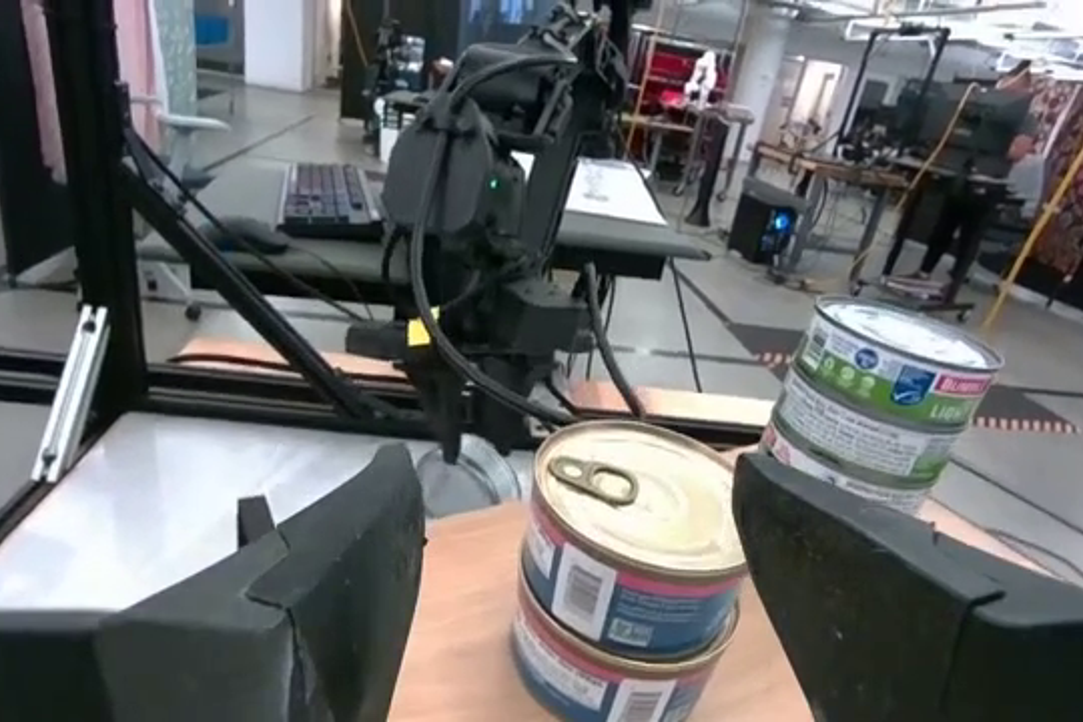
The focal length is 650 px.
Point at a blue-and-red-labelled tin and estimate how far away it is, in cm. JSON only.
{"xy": [634, 570], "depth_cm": 19.9}
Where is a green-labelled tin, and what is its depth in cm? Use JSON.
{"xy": [881, 357], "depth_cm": 28.9}
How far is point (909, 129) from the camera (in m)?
4.23
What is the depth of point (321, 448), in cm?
62.4
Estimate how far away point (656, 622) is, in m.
0.20
